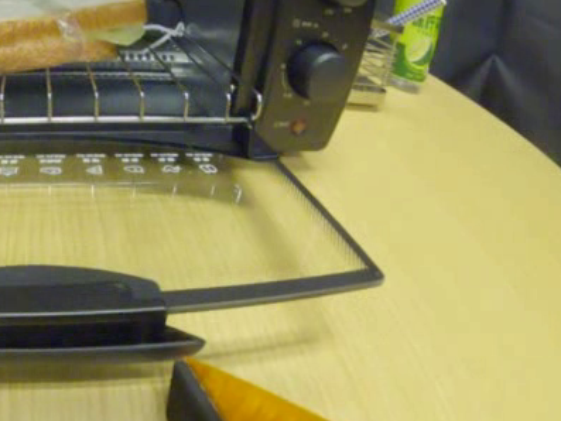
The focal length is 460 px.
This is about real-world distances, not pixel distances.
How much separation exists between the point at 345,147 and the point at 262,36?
163mm

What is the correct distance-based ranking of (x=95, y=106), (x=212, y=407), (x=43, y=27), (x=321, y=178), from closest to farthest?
(x=212, y=407) → (x=43, y=27) → (x=95, y=106) → (x=321, y=178)

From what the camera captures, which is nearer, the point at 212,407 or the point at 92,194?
the point at 212,407

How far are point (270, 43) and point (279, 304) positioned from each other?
15.5 centimetres

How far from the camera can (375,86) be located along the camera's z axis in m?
0.477

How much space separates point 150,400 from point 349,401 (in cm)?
8.3

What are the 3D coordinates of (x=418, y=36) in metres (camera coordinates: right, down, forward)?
(0.197, -0.232, 0.528)

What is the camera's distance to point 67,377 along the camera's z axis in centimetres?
14.8

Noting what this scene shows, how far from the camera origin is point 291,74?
0.258m

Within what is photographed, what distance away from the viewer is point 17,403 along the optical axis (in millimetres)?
131

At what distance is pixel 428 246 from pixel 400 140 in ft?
0.562

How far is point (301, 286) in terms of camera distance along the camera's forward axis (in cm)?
16.8

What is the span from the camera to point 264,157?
0.961 ft

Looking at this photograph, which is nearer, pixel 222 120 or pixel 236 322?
pixel 236 322

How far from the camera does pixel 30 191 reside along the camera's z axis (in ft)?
0.730

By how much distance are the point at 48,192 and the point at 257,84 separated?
139 millimetres

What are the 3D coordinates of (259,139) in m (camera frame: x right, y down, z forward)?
(-0.012, -0.049, 0.284)

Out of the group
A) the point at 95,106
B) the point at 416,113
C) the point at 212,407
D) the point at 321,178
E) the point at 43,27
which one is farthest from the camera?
the point at 416,113

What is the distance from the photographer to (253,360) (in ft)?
0.598

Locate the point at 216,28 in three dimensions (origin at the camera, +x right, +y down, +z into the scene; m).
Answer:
(-0.031, -0.129, 0.272)

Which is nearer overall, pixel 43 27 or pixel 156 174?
pixel 43 27

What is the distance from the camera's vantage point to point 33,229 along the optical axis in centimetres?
20.1

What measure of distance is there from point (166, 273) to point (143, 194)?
0.066 meters
